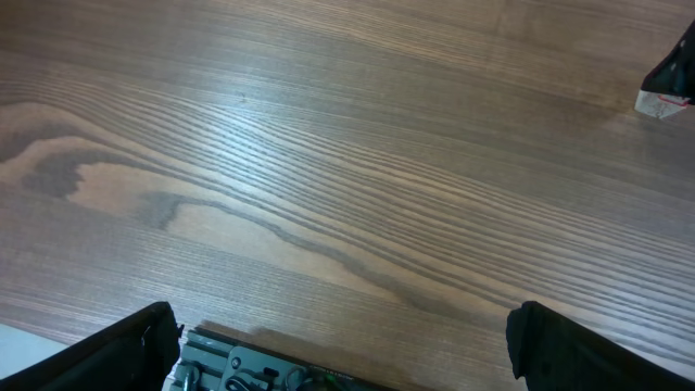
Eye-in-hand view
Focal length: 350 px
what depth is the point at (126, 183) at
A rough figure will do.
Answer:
39 cm
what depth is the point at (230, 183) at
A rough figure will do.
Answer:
39 cm
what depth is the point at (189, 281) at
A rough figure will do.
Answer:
37 cm
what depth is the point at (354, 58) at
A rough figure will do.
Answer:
40 cm
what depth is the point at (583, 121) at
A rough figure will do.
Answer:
38 cm
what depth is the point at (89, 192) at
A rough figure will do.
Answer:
39 cm
